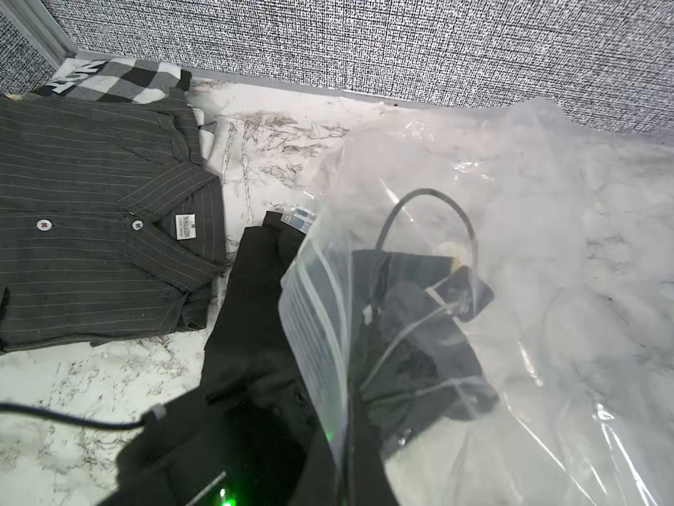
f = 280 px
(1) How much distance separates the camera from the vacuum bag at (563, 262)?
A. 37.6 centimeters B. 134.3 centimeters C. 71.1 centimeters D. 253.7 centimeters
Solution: A
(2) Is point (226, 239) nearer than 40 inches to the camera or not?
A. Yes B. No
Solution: A
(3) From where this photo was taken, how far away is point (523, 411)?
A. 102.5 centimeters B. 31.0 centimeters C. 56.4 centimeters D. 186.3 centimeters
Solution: B
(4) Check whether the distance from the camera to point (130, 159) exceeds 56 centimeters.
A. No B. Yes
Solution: A
